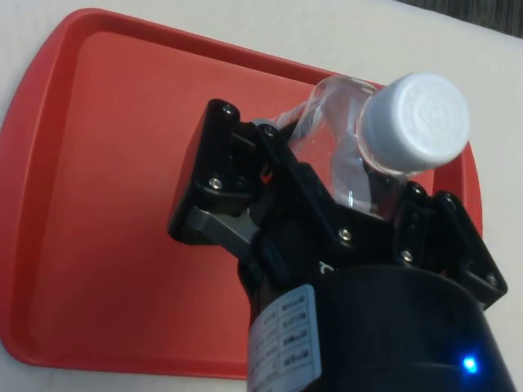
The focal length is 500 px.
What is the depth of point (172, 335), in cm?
38.0
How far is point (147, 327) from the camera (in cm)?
37.5
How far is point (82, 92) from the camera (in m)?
0.376
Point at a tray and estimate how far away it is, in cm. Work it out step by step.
Position in the image: (102, 294)
Opposite edges: (92, 368), (184, 32)
Span in pixels = √((184 - 92)² + (368 - 32)²) = 348 px
True span ≈ 26.3 cm
Depth = focal length · true span / span in pixels = 500 · 26.3 / 348 = 37.8 cm
